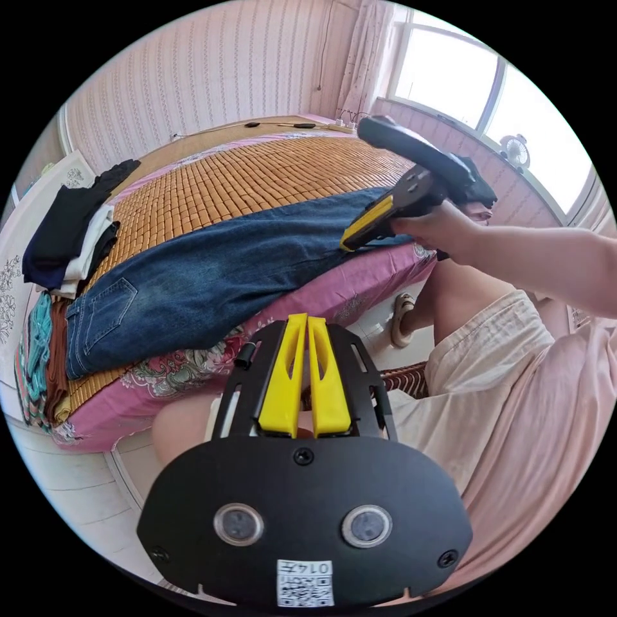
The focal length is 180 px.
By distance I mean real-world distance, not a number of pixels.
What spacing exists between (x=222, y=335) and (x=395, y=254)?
0.381 meters

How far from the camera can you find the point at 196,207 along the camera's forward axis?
386mm

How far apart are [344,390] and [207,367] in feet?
0.875

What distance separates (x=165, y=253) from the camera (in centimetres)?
26.8

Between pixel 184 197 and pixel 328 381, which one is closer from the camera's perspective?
pixel 328 381

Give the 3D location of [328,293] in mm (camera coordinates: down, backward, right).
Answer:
(-38, -320, 34)

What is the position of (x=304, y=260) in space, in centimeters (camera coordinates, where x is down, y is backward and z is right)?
(-9.2, -30.1, -0.8)

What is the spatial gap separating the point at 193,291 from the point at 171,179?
0.673 metres

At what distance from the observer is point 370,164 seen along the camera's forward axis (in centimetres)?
58.2

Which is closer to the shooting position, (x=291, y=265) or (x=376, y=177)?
(x=291, y=265)

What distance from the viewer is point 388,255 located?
362 millimetres

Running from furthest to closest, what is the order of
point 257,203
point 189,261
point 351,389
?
point 257,203 → point 189,261 → point 351,389

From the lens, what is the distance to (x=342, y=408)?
6.6 centimetres

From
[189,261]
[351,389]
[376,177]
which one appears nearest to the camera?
[351,389]

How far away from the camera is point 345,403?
68mm

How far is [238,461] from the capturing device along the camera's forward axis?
4.3 cm

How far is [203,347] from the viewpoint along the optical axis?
222 millimetres

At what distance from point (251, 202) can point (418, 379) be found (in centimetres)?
52.8

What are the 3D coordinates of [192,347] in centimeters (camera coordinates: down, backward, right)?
(4.4, -21.6, -15.9)

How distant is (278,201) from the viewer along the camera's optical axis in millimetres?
399

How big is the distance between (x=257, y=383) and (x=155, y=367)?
28.5 centimetres

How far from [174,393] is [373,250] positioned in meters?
0.477
